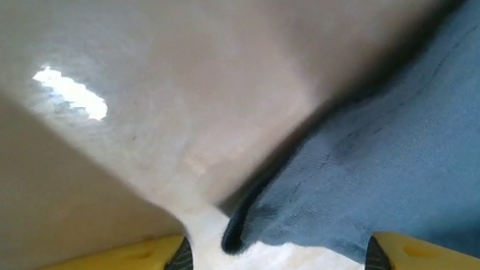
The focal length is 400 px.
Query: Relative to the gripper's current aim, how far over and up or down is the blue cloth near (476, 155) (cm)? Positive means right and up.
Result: [+6.3, +0.1]
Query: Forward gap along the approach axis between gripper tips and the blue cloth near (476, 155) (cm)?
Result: 3.8
